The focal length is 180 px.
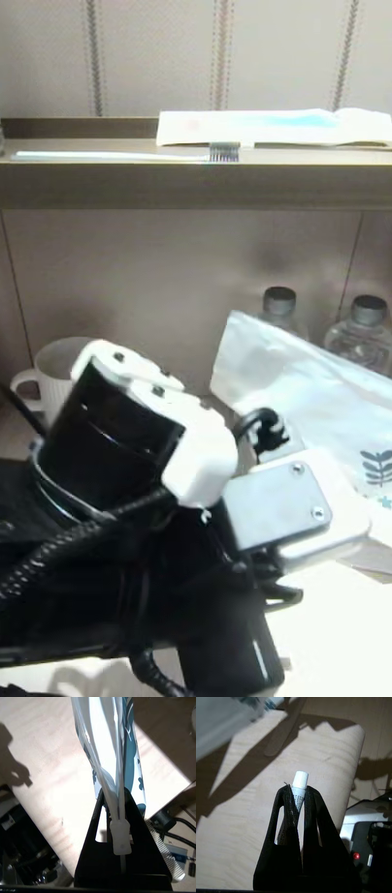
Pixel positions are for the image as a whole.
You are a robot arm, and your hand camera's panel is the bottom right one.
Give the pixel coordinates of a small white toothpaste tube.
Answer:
[299, 784]

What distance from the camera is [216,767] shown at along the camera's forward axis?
293 mm

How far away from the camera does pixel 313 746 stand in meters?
0.272

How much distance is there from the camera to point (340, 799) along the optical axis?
25.5 centimetres

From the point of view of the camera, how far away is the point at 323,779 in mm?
257

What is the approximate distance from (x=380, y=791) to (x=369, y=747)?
0.279 m

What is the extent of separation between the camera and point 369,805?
29.25 inches

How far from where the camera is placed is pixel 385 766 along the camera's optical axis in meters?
1.040

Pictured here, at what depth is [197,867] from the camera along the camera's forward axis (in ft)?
0.831

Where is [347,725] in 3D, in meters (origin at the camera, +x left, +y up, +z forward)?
(-0.081, 0.106, 0.274)

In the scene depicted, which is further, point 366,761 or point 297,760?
point 366,761

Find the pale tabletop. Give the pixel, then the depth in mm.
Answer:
[260,805], 262 mm

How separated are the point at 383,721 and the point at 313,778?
107.2 cm

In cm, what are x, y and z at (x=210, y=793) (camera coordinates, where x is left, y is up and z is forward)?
(13.7, 0.2, 28.1)

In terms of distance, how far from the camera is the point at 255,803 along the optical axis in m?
0.264

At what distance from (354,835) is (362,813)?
3.65 inches

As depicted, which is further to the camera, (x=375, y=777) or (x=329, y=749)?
(x=375, y=777)

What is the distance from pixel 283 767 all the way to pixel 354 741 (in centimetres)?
11.3

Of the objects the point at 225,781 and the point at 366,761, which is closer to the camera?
the point at 225,781
